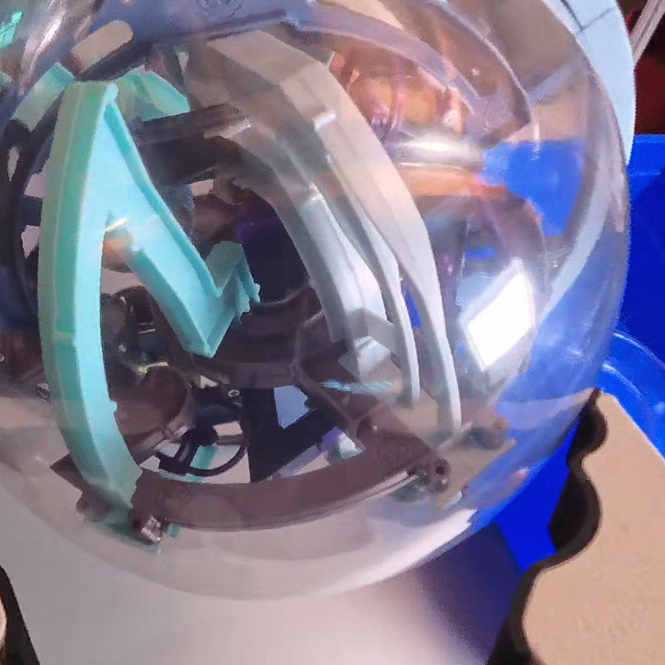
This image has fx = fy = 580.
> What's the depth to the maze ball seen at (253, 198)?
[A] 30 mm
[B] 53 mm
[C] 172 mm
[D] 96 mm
D
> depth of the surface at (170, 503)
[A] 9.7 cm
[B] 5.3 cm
A
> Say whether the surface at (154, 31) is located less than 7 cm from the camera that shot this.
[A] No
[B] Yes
A
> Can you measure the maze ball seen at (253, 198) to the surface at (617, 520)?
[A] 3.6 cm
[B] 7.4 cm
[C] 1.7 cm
B
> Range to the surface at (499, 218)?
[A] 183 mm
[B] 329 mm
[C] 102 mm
C
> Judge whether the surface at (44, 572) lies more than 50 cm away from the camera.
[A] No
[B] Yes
A
